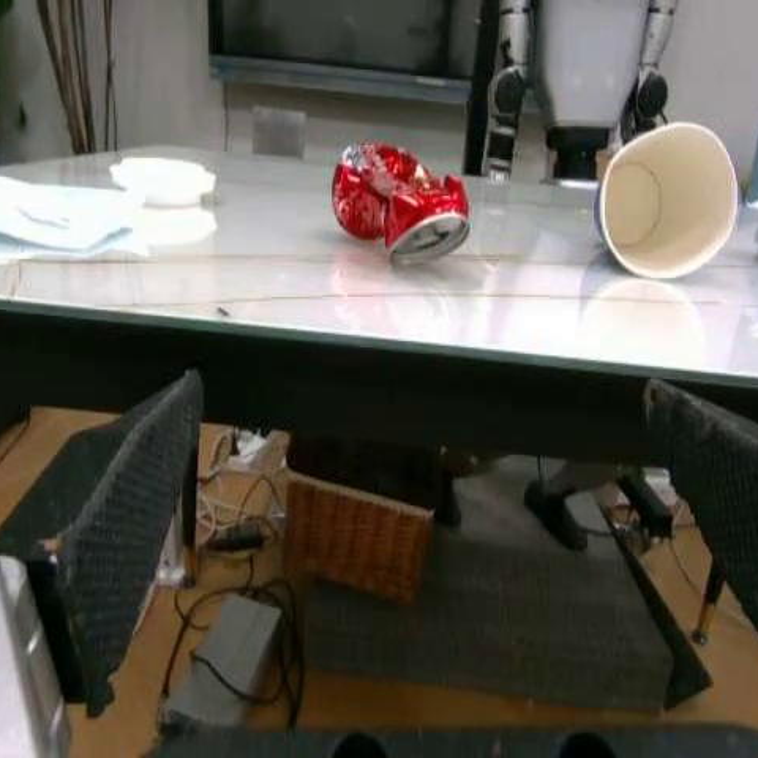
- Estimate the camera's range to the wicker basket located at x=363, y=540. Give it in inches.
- I'd say 41.5 inches.
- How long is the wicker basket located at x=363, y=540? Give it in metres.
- Estimated 0.289 metres.
